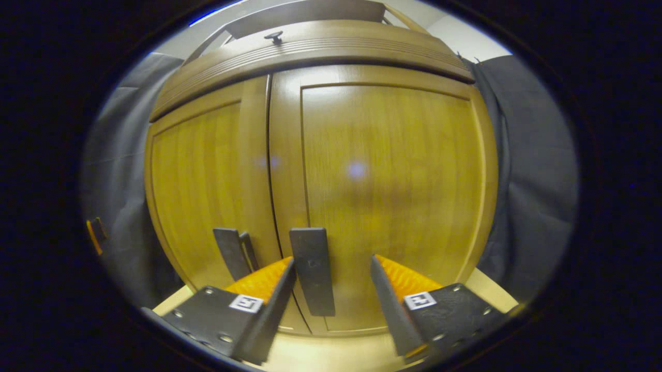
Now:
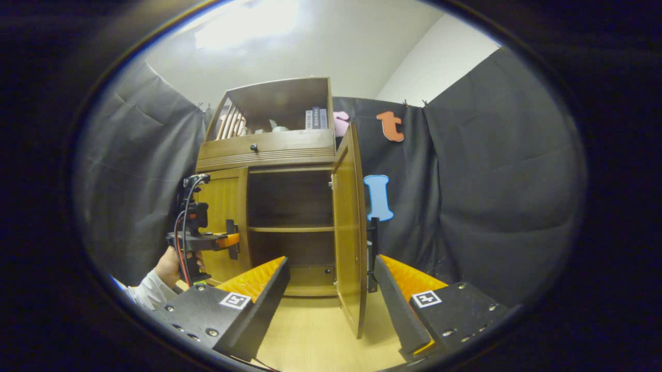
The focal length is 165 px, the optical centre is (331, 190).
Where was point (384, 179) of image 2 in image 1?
hidden
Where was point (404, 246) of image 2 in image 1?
hidden
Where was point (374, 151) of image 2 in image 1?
hidden
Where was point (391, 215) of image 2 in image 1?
hidden
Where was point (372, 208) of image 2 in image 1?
hidden
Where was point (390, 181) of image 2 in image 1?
hidden
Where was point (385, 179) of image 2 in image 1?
hidden
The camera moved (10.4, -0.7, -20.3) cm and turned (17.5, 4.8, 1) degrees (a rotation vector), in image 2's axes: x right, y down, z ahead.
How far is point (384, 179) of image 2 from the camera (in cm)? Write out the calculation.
Same point in image 1: hidden, so can't triangulate
Depth ≈ 80.9 cm
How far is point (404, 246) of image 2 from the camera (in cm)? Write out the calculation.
Same point in image 1: hidden, so can't triangulate
Depth ≈ 77.5 cm
